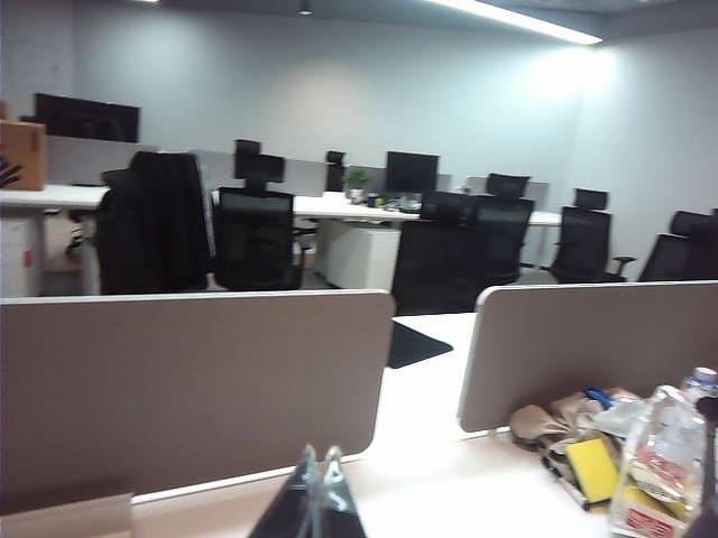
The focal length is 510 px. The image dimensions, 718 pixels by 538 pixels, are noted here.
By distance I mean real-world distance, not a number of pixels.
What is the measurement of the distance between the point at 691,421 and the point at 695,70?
14.018 feet

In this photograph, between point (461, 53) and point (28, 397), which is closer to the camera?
point (28, 397)

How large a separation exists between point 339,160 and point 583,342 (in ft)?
13.509

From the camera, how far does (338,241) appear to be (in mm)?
4359

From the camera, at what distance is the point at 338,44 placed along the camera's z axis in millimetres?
4876

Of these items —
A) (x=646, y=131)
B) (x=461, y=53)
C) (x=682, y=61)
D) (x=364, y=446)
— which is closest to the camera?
(x=364, y=446)

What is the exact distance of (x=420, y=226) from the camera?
105.71 inches

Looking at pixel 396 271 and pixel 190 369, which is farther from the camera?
pixel 396 271

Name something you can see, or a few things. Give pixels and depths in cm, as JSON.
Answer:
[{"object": "plastic bottle", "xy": [629, 450], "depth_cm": 91.5}]

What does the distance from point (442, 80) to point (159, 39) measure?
264.9 cm

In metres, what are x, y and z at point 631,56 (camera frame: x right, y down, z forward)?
(2.418, -1.973, 4.713)

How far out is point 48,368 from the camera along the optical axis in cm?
68.0

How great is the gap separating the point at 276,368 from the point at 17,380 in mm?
350

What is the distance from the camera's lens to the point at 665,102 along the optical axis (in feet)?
14.334

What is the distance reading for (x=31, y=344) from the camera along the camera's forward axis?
0.664 metres

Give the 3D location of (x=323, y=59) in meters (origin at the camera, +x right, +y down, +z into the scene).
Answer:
(-0.428, -2.013, 4.877)

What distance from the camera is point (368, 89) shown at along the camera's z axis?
5.005m

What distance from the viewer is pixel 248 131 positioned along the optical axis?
486.5 cm
